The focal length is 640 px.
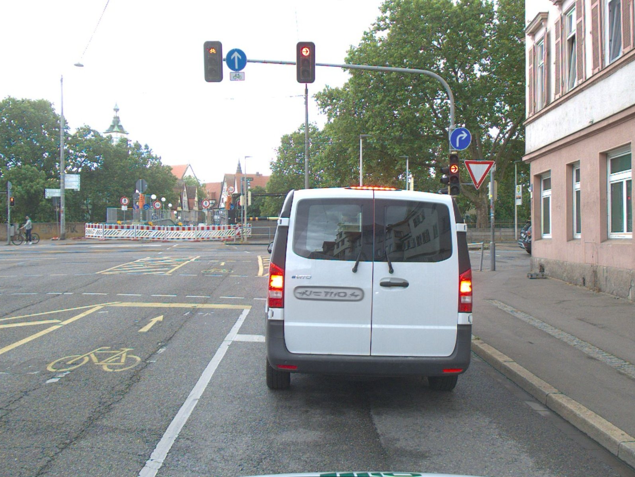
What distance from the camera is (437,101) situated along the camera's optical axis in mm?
45268

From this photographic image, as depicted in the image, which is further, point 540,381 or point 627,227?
point 627,227

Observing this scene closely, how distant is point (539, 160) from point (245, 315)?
11164 mm

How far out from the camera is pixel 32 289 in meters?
14.7

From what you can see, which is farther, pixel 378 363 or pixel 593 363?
pixel 593 363

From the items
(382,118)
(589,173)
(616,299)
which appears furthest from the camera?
(382,118)

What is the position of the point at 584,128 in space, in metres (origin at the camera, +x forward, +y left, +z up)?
(14.52, -6.14, 2.39)

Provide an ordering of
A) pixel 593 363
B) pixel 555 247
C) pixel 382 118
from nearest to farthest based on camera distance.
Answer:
1. pixel 593 363
2. pixel 555 247
3. pixel 382 118

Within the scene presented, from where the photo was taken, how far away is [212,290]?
1453cm

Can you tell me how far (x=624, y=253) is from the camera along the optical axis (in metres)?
12.8

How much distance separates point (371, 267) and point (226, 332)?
4.38 meters

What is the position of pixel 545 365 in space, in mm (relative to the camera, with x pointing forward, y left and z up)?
(6859, -2459, -1306)

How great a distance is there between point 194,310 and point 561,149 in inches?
412

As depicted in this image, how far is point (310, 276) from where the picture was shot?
5281mm

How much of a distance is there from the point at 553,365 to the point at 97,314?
7453 millimetres

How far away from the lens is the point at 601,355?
308 inches

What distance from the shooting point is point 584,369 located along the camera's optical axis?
680 centimetres

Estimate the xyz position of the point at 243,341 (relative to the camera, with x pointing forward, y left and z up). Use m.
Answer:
(8.59, 0.99, -1.31)

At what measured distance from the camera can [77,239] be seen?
4678 centimetres

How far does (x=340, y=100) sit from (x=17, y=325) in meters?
39.0

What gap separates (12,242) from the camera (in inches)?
1694

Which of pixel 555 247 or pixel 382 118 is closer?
pixel 555 247

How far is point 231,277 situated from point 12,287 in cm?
534
